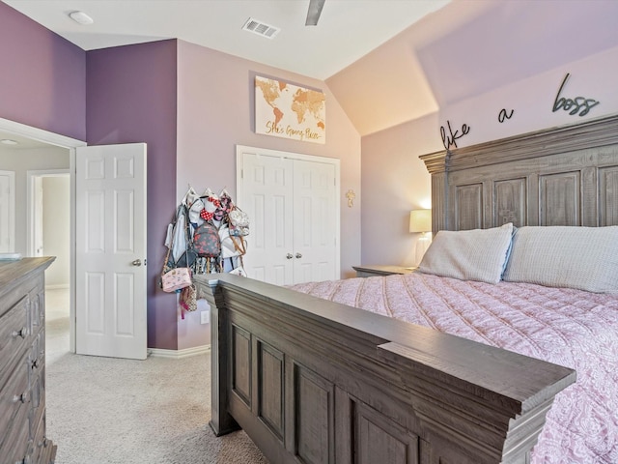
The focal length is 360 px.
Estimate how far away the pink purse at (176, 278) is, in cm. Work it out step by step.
Endpoints: (161, 279), (191, 279)
True size ≈ 27.9 cm
Size in pixels = 191 − 161 = 30 px
Depth = focal length × true size ÷ size in pixels = 360 × 27.9 ÷ 30 = 334.8 cm
